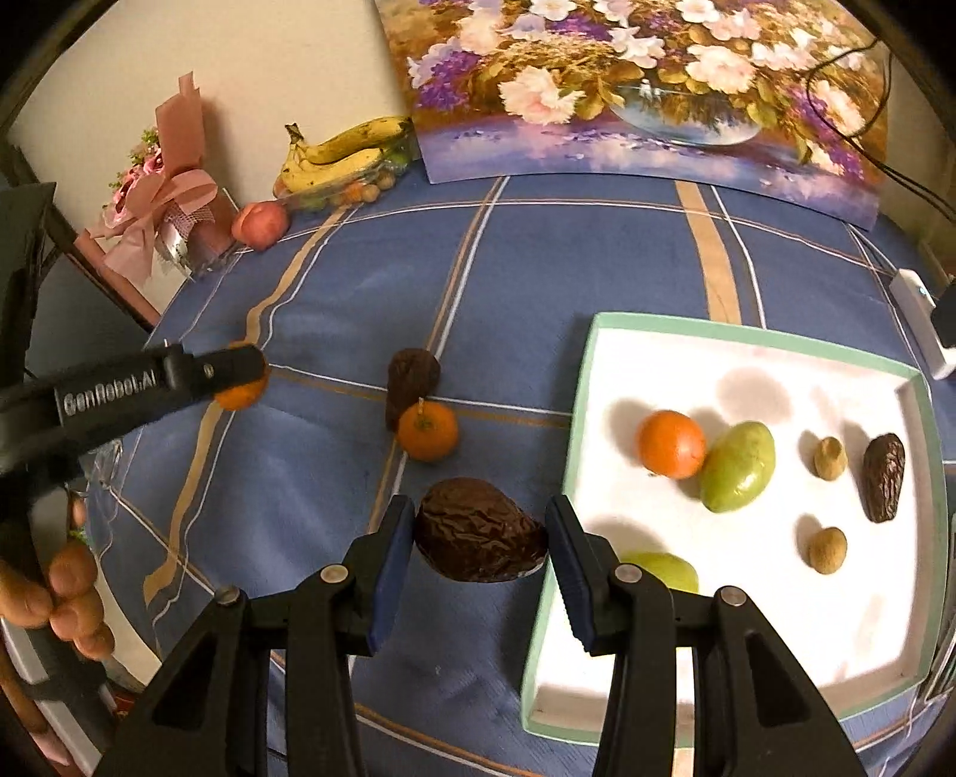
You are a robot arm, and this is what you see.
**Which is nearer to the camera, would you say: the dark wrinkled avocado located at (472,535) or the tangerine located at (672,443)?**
The dark wrinkled avocado.

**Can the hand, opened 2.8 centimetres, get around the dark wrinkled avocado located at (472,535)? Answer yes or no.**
No.

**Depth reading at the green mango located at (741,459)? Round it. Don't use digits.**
Fourteen centimetres.

